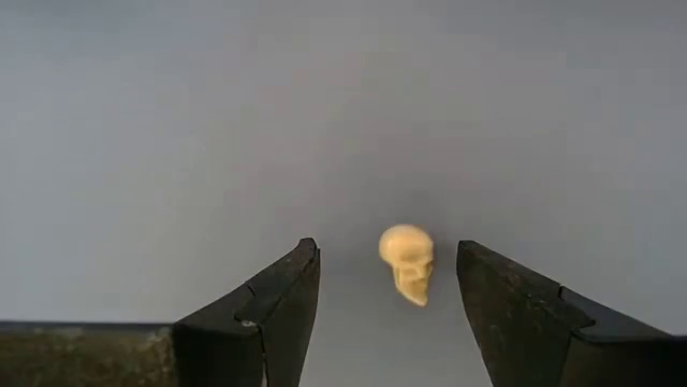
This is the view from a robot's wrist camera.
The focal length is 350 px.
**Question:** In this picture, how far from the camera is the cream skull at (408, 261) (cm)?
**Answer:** 10.4

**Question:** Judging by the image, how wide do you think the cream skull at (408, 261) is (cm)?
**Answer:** 1.3

